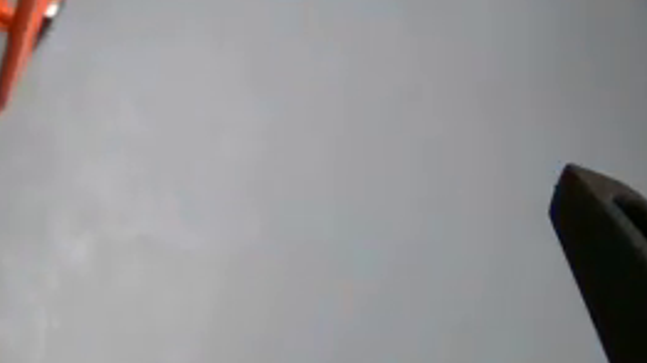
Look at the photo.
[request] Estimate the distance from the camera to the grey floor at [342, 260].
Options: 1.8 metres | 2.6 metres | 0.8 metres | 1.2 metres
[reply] 1.2 metres
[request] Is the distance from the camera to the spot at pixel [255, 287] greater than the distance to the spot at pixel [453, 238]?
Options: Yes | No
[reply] No
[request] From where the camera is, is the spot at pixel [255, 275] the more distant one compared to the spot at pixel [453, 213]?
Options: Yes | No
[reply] No
